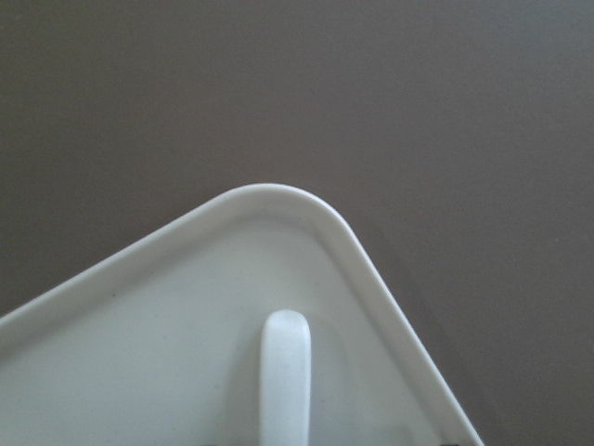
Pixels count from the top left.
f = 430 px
Relative to the camera, the spot at [330, 165] sits at a depth of 16.3 centimetres.
Taking depth into account, the spot at [330, 165] and the spot at [347, 423] are 9.1 centimetres apart.
The distance of the spot at [269, 309] from the spot at [413, 407] is about 6.0 centimetres.
Measured in 3D, the distance from the spot at [187, 367] to the spot at [194, 370] is 0.3 centimetres.
The depth of the spot at [224, 251] is 15.1 centimetres.
The estimated depth of the spot at [194, 370] from the camera is 14.3 centimetres.
Seen from the camera, the spot at [187, 367] lies at a depth of 14.3 centimetres.
